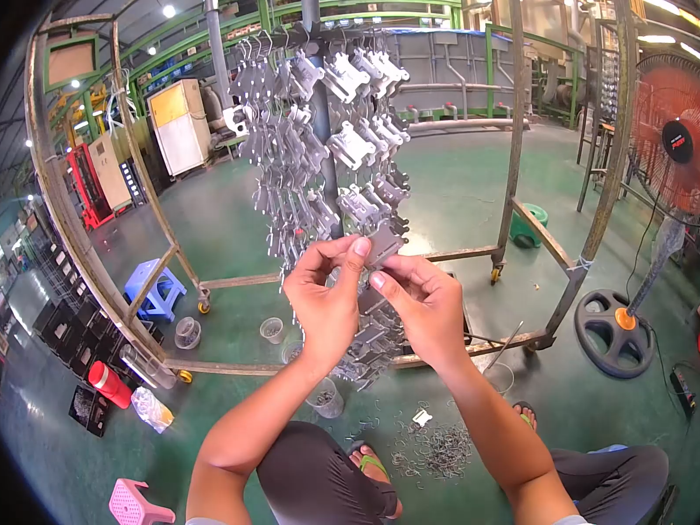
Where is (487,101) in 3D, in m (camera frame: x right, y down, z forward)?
(2.022, -2.470, 3.147)

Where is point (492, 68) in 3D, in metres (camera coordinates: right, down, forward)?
(1.983, -2.850, 2.736)

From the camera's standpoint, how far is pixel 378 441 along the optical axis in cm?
68.9

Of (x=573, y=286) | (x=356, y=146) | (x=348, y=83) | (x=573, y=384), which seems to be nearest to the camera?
(x=348, y=83)

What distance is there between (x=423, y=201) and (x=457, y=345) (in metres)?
1.75

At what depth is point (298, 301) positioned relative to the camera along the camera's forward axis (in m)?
0.26

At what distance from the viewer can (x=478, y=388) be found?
0.25 m

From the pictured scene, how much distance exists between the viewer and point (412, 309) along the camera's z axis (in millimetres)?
268

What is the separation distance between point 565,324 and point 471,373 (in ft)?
3.13

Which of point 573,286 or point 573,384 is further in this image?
point 573,384

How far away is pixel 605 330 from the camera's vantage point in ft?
2.30

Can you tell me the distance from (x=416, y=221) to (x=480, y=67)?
2.97m

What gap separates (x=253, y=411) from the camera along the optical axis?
26.9 centimetres

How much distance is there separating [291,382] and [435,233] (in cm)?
138.9

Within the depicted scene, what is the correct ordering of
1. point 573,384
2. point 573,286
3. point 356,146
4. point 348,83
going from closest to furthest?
1. point 348,83
2. point 356,146
3. point 573,286
4. point 573,384

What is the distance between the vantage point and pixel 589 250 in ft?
1.53

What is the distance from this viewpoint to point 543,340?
70.9cm

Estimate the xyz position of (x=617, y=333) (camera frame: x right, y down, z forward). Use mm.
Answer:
(1071, 299, 650)

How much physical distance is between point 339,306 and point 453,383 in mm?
153

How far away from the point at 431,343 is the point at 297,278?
150 mm

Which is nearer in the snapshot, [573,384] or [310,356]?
[310,356]

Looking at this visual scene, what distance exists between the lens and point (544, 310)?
96.1 cm
